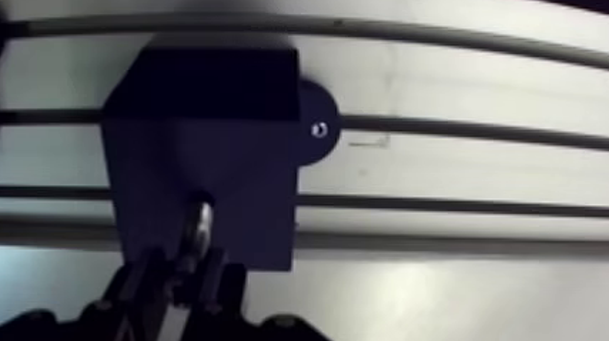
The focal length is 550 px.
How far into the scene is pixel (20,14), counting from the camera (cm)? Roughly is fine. 23 cm
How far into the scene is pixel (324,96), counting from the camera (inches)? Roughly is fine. 10 in
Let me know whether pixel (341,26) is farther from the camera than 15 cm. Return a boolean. true
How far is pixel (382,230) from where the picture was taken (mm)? 318 mm
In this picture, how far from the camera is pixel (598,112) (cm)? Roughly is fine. 27 cm
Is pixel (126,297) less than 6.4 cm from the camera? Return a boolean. false
